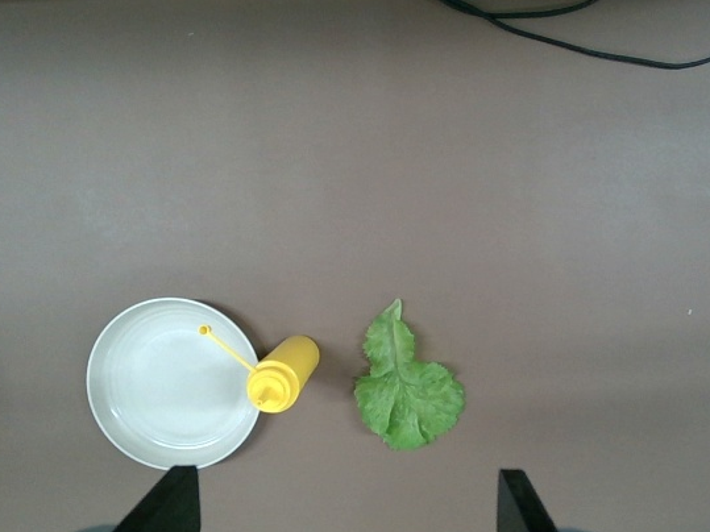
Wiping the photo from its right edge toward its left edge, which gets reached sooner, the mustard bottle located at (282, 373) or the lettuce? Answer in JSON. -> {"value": "the lettuce"}
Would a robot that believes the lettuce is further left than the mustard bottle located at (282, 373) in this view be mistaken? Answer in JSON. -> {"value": "yes"}
